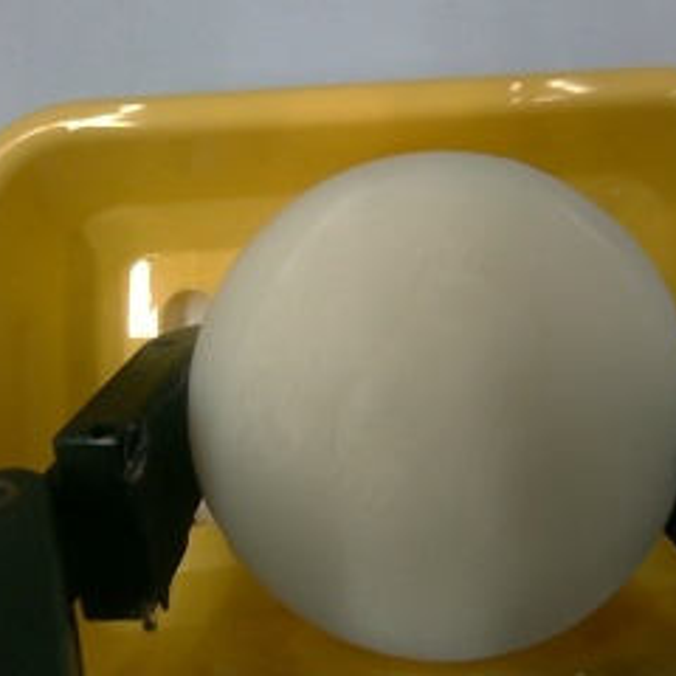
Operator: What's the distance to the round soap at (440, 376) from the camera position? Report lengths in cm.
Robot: about 6.1 centimetres
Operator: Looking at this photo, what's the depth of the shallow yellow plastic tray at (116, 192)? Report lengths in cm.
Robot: about 10.4 centimetres
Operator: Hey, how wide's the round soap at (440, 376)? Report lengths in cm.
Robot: about 5.5 centimetres
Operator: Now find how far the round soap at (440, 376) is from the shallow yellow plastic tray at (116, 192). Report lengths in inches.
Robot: about 2.8 inches
